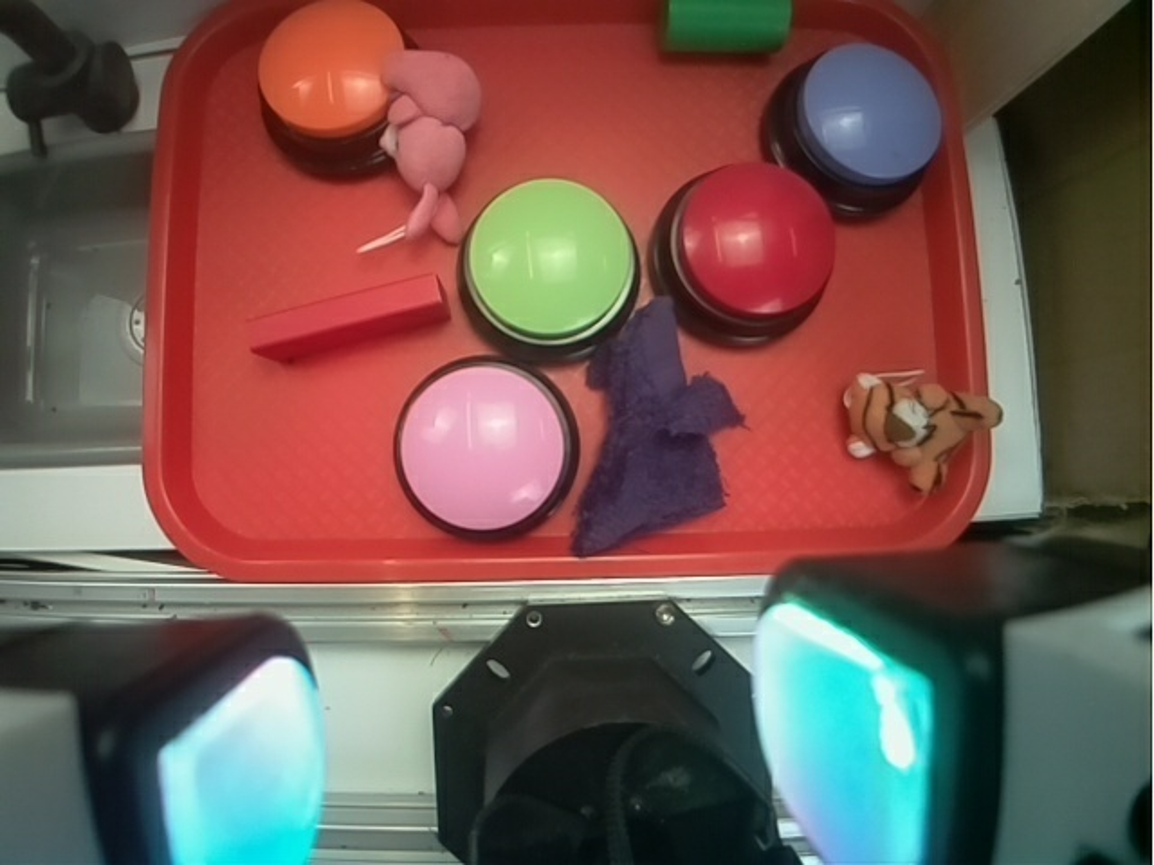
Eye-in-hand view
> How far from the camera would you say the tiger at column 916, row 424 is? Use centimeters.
26.1 cm
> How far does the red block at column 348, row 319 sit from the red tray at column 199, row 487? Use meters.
0.114 m
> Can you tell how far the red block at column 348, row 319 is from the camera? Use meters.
0.261 m
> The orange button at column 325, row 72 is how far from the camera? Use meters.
0.255 m
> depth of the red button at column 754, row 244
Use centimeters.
26.2 cm
